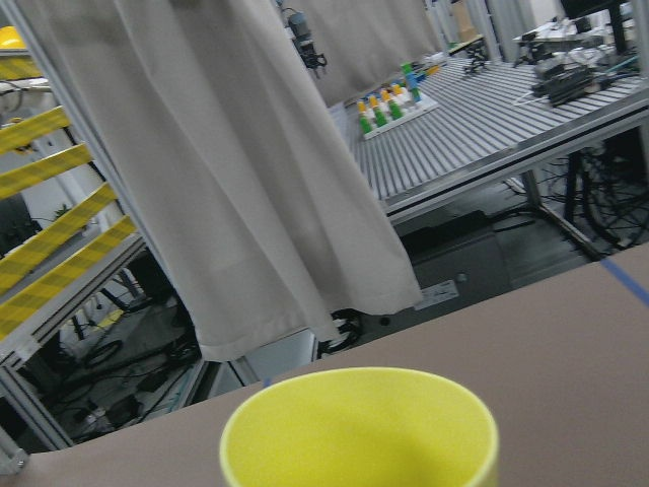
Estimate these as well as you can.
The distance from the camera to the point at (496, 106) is 54.0 in.
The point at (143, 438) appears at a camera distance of 23.4 in.
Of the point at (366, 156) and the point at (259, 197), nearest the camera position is the point at (259, 197).
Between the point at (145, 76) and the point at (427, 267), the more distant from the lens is the point at (427, 267).
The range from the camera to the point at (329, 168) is 40.2 in.
